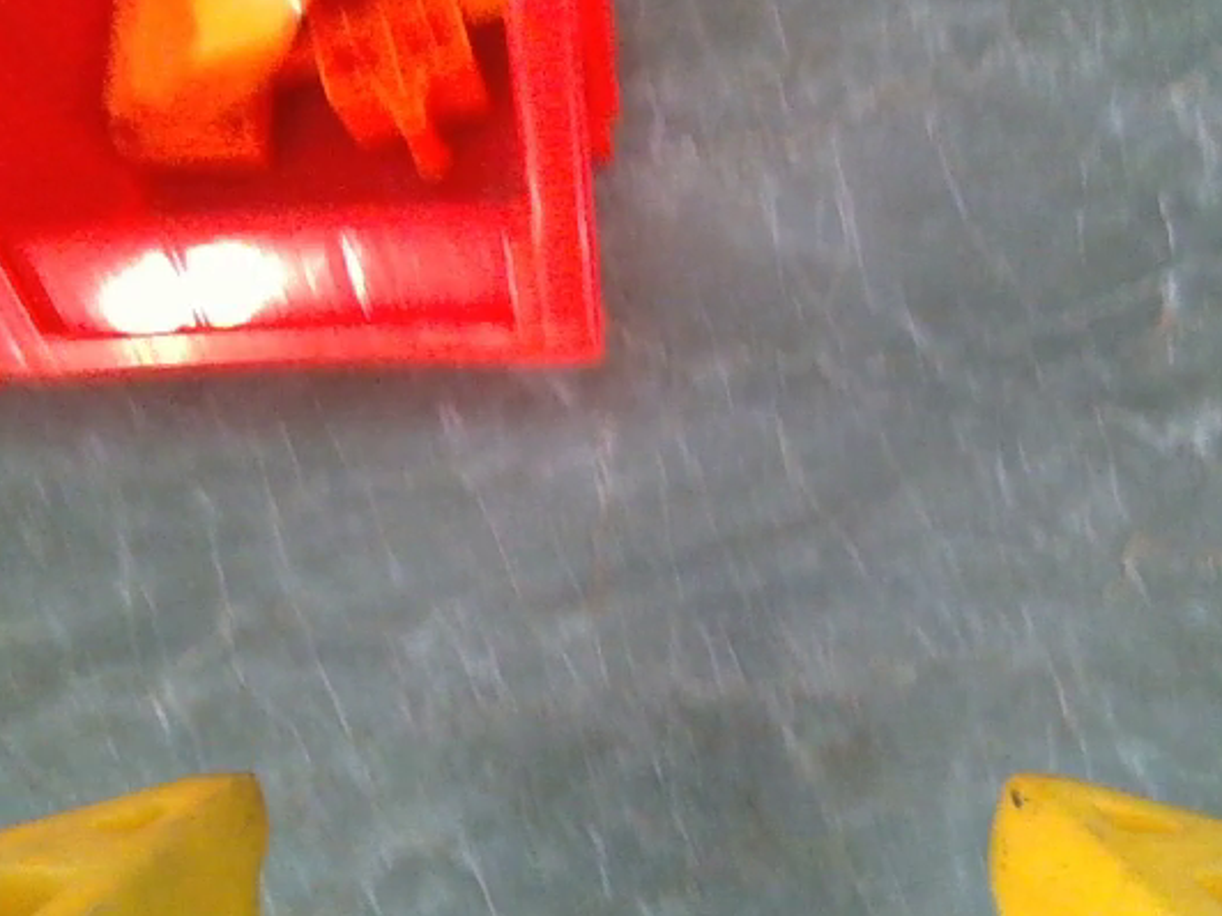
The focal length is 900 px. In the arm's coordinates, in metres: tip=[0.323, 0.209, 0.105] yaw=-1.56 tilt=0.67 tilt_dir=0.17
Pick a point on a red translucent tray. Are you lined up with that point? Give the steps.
Red translucent tray: pixel (44, 258)
Where the gripper would land if lowered straight down: (684, 748)
Error right in the image ~ -0.110 m
Error up in the image ~ 0.087 m
Image right, in the arm's axes = (cos(yaw), sin(yaw)) = (cos(-1.56), sin(-1.56)) = (0.011, -1.000)
Image up, in the arm's axes = (-sin(yaw), cos(yaw)) = (1.000, 0.011)
Move = error right * image right + error up * image up = -0.110 * (0.011, -1.000) + 0.087 * (1.000, 0.011) = (0.086, 0.111) m
Target = tip + move = (0.323, 0.209) + (0.086, 0.111) = (0.409, 0.320) m
Length of the move = sqrt(0.086**2 + 0.111**2) = 0.140 m
Lined up (within 0.02 m)? 0.140 >= 0.02, so no
